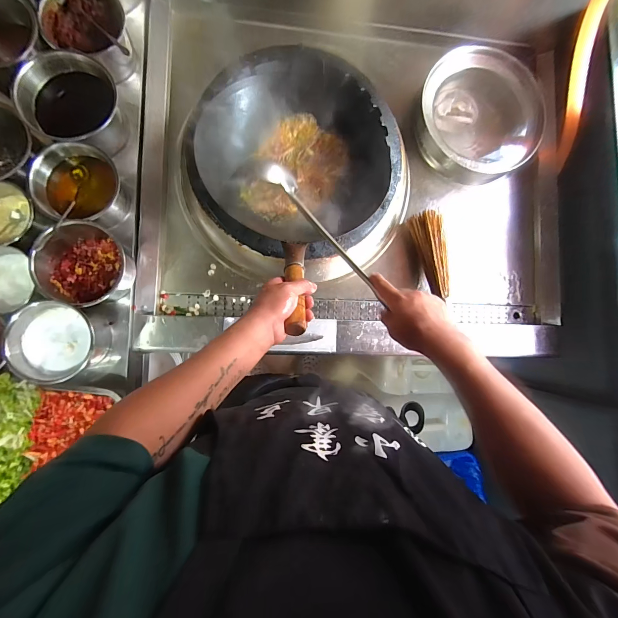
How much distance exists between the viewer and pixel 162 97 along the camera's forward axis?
712 millimetres

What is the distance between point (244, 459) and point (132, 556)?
0.09m

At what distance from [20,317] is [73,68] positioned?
45.8 centimetres

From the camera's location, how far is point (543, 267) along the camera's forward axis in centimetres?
80.4

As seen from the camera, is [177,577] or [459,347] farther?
[459,347]

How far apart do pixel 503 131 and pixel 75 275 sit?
105.3cm

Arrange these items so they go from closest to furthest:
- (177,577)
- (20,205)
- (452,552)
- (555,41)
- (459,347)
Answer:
(177,577) → (452,552) → (459,347) → (20,205) → (555,41)

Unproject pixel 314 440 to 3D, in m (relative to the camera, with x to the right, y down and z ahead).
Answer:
(0.005, 0.117, 0.282)

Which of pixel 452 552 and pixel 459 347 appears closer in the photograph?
pixel 452 552

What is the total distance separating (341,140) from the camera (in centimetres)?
71.7

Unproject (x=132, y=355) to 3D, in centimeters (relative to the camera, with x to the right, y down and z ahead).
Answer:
(-36.8, 9.8, 66.2)

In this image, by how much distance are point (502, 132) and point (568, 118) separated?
13.3 cm

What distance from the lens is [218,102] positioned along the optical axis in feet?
2.02

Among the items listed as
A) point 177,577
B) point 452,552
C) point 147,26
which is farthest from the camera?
point 147,26

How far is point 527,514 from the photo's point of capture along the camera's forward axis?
1.129 feet

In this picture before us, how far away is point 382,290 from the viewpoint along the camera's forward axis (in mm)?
489

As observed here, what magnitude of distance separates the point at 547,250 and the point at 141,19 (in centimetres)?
111.4

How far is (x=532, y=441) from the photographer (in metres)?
0.35

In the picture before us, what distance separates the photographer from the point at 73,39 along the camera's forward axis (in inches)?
24.29

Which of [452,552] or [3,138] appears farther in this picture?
[3,138]

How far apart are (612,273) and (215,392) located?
0.86 m

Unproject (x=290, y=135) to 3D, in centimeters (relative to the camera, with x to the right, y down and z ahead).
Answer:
(-4.3, -40.0, 73.1)

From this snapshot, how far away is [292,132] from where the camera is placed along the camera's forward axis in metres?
0.73
